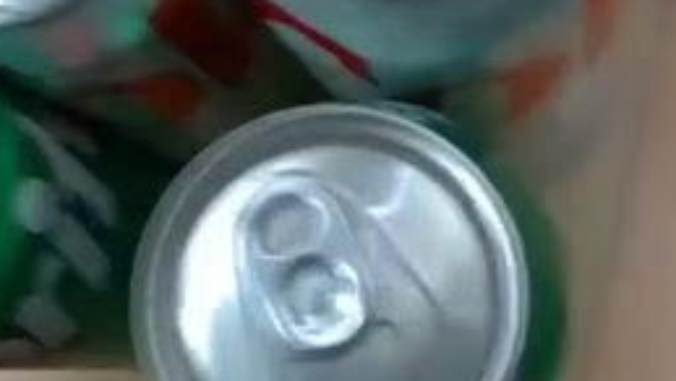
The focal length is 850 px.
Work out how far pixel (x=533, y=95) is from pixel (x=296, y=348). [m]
Straight line: 0.074 metres.
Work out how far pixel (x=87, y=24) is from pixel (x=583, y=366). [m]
Straight line: 0.273 metres.
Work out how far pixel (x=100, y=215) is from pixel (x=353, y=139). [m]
Straight line: 0.071 metres.
